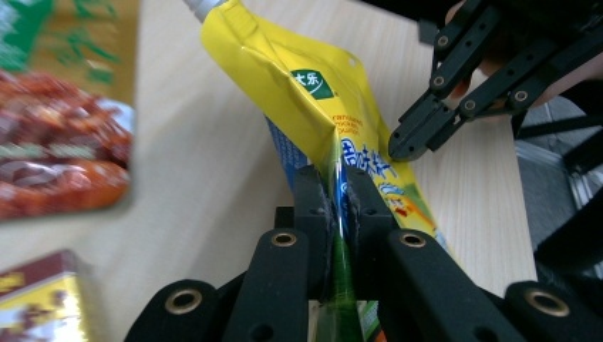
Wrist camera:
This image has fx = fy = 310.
distance from camera to pixel (386, 227): 3 inches
distance from camera to pixel (134, 50): 9 inches
distance from camera to pixel (356, 33): 12 inches
distance from camera to pixel (208, 101): 8 inches
